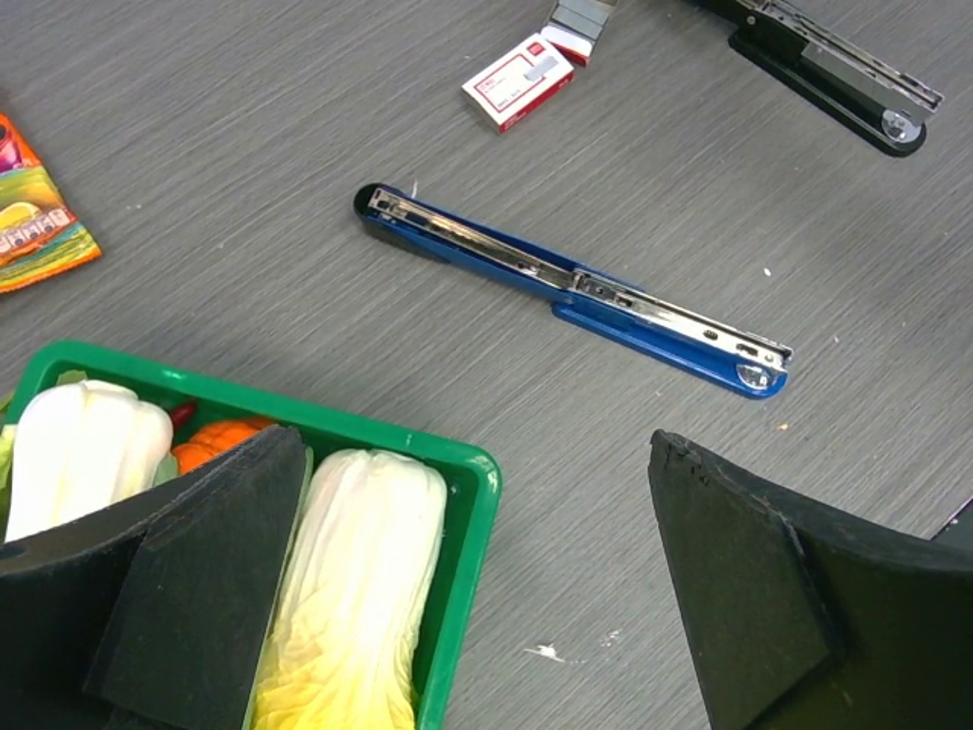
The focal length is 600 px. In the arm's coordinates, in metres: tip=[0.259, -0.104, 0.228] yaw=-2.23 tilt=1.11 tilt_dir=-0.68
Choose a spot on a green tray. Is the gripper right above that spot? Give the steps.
Green tray: pixel (472, 472)
Going straight down, the gripper lands at: (467, 476)
Offset right in the image ≈ 0.002 m
Offset up in the image ≈ 0.002 m
Image right, in the arm's axes = (cos(yaw), sin(yaw)) = (cos(-2.23), sin(-2.23)) = (-0.612, -0.790)
Image up, in the arm's axes = (-sin(yaw), cos(yaw)) = (0.790, -0.612)
Move = offset right × image right + offset up × image up = 0.002 × (-0.612, -0.790) + 0.002 × (0.790, -0.612) = (0.000, -0.003) m
Target = tip + move = (0.259, -0.104) + (0.000, -0.003) = (0.259, -0.107) m
Length of the move = √(0.000² + (-0.003)²) = 0.003 m
Lined up (within 0.02 m)? 0.003 < 0.02, so yes
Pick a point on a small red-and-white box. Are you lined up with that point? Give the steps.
Small red-and-white box: pixel (514, 84)
Going straight down, the gripper lands at: (467, 476)
Offset right in the image ≈ 0.032 m
Offset up in the image ≈ 0.260 m
Image right, in the arm's axes = (cos(yaw), sin(yaw)) = (cos(-2.23), sin(-2.23)) = (-0.612, -0.790)
Image up, in the arm's axes = (-sin(yaw), cos(yaw)) = (0.790, -0.612)
Move = offset right × image right + offset up × image up = 0.032 × (-0.612, -0.790) + 0.260 × (0.790, -0.612) = (0.186, -0.184) m
Target = tip + move = (0.259, -0.104) + (0.186, -0.184) = (0.445, -0.288) m
Length of the move = √(0.186² + (-0.184)²) = 0.262 m
Lined up (within 0.02 m)? 0.262 ≥ 0.02, so no
